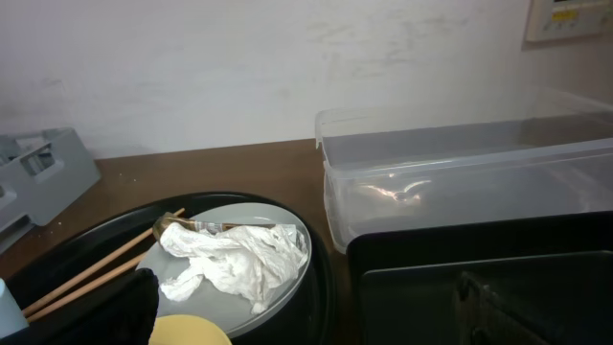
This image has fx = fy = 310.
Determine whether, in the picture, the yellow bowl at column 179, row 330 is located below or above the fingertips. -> below
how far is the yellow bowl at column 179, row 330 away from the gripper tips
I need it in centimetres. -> 17.9 cm
